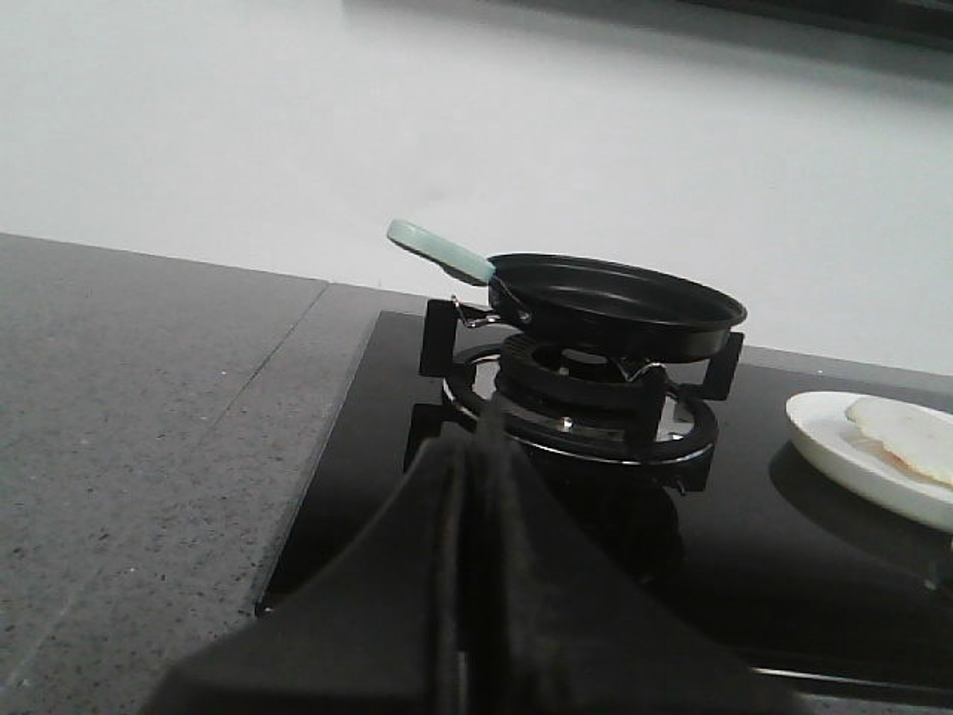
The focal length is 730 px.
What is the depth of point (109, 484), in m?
0.32
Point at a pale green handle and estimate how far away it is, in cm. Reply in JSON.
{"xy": [465, 264], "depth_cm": 37.8}
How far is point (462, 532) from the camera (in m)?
0.10
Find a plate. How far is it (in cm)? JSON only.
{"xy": [822, 446], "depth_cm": 43.0}
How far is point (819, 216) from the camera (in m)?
0.73
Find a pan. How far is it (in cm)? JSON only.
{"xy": [563, 313], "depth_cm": 39.3}
